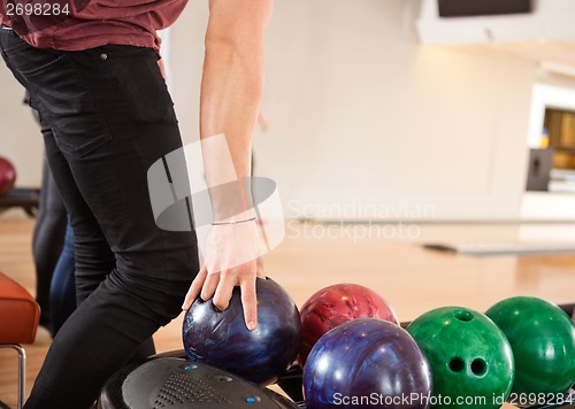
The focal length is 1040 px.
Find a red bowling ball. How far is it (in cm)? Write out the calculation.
Pixel: (339, 311)
Endpoints: (301, 328), (380, 295)
Size in pixels = sqrt((380 - 301)^2 + (328 - 295)^2) = 86 px
True size: about 17.8 cm
Depth = focal length * true size / size in pixels = 1040 * 17.8 / 86 = 215.3 cm
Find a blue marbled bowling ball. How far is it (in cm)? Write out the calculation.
Pixel: (242, 341)
Endpoints: (183, 338), (300, 331)
Size in pixels = sqrt((300 - 183)^2 + (338 - 331)^2) = 117 px
True size: about 22.3 cm
Depth = focal length * true size / size in pixels = 1040 * 22.3 / 117 = 198.2 cm
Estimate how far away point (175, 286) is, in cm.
189.7
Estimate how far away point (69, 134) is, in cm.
181.5
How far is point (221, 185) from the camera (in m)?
1.883
